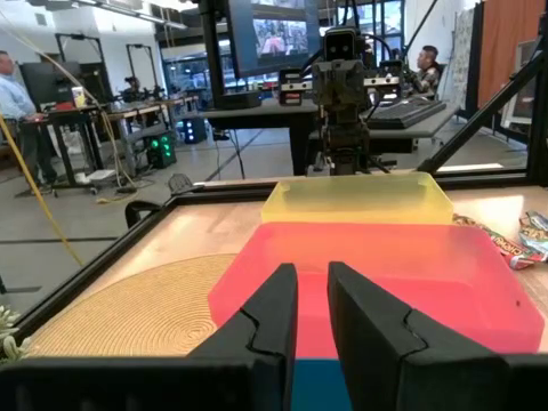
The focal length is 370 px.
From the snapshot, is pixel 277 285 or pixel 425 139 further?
pixel 425 139

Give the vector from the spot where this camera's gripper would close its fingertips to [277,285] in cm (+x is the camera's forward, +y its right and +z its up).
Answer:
(-2.1, -0.9, 0.1)

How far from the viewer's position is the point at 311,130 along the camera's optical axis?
117.0 cm

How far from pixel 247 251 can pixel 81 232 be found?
320.3 centimetres

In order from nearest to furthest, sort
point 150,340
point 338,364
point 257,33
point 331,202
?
point 338,364 < point 150,340 < point 331,202 < point 257,33

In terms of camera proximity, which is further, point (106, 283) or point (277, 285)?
point (106, 283)

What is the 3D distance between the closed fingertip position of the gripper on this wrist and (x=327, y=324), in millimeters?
196

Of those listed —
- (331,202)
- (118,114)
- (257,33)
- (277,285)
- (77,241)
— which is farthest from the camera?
(118,114)

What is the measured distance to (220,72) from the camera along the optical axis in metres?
1.339

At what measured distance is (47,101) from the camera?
14.106 feet

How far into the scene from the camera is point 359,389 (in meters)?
0.079

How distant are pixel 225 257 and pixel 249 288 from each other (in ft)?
0.511

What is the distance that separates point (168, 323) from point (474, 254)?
0.356 meters

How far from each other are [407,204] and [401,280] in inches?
7.25

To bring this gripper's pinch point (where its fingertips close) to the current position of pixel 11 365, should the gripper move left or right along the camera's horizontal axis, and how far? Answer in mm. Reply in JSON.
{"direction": "left", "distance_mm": 35}

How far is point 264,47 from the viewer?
4.310ft

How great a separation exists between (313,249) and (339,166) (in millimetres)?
308

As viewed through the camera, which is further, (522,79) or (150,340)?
(522,79)

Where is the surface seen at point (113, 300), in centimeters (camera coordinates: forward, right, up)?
(49.5, -21.6, -12.9)

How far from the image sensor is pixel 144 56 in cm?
516.8

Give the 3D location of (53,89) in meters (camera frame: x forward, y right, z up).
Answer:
(4.305, -2.581, 1.353)

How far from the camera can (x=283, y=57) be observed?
1.414 metres

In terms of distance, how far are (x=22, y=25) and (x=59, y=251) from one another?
3426 mm

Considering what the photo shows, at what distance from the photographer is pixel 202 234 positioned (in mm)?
676

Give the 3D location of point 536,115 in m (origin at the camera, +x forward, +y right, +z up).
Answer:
(0.679, 0.485, 0.166)

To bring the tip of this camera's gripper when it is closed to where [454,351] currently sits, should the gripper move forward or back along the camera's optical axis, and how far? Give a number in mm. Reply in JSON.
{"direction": "back", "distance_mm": 51}

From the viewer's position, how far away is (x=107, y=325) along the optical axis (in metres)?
0.442
